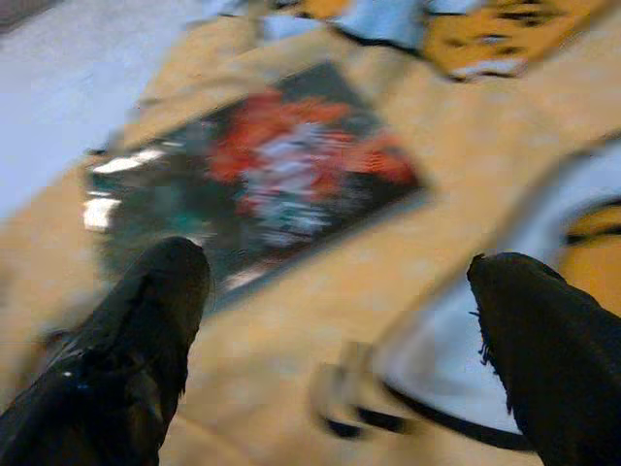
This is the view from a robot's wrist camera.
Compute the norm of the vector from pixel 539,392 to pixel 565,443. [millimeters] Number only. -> 9
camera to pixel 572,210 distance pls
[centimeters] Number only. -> 17.3
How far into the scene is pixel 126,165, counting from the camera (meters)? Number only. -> 0.281
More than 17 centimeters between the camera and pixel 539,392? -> no
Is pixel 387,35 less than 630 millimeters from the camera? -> yes
